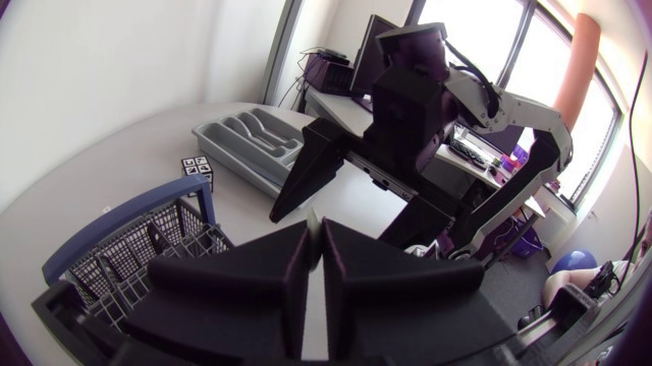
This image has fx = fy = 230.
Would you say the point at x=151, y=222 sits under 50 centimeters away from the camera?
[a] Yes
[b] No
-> a
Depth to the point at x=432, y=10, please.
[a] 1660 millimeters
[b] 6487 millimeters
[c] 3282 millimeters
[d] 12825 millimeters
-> a
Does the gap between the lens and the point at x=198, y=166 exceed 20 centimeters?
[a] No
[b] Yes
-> b
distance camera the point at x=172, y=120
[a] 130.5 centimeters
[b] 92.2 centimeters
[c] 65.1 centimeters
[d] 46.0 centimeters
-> c
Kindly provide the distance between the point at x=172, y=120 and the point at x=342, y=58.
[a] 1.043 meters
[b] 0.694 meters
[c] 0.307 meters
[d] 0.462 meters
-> a
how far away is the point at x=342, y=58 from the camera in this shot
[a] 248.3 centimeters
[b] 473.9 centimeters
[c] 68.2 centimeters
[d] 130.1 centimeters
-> d
